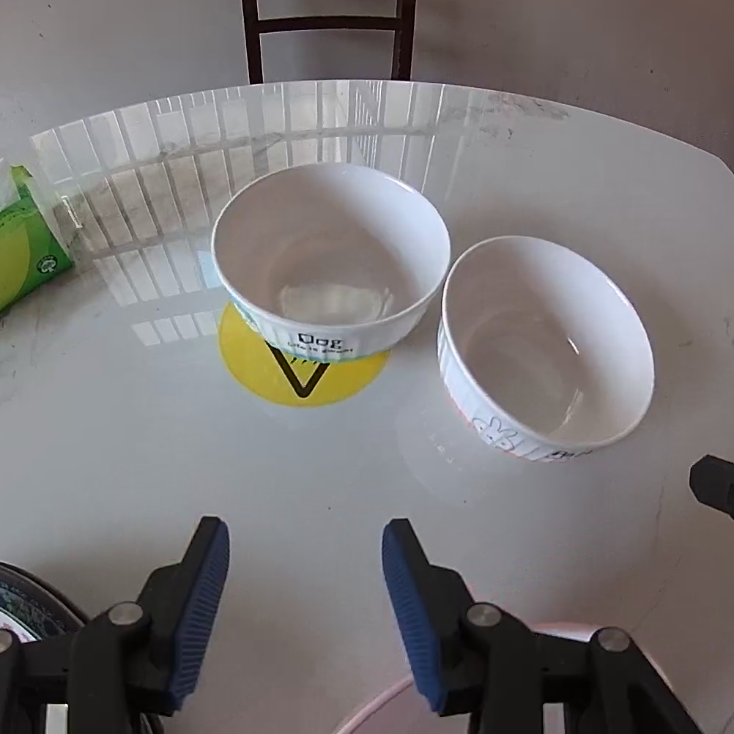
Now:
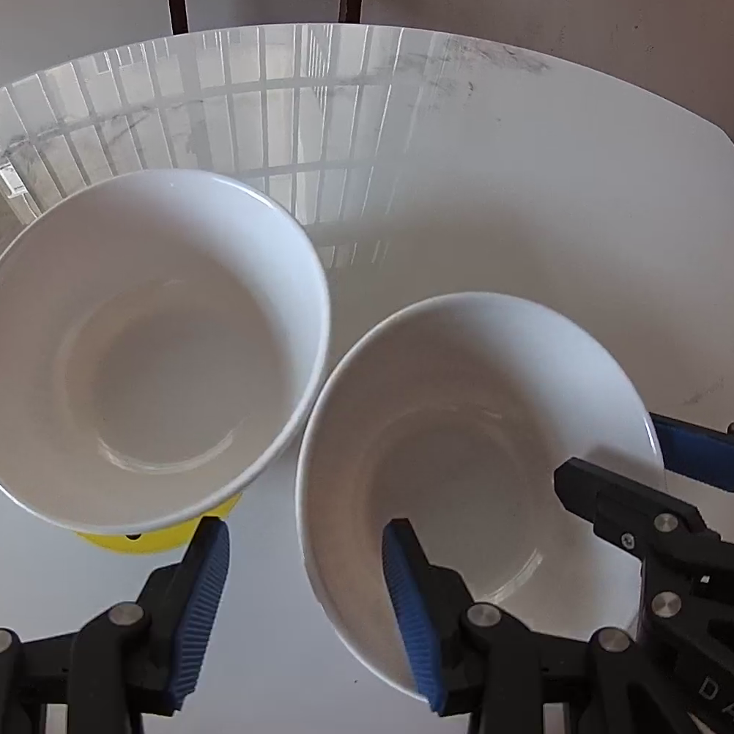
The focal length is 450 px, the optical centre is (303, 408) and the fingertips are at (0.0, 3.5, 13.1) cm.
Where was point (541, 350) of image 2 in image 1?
[579, 288]
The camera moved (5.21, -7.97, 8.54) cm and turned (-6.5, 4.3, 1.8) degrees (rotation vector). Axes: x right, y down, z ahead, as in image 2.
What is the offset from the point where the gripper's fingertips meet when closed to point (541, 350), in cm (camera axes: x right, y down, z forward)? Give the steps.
Match in image 1: (579, 288)
Lens distortion: too large to triangulate
Depth ~ 12.8 cm
Right of the camera ~ 7.6 cm
Down from the camera ~ -1.9 cm
From the fingertips = (right, down, depth) - fingertips = (7.6, -1.9, 12.8) - (0.0, 3.5, 13.1) = (7.6, -5.4, -0.3) cm
Between the fingers? no
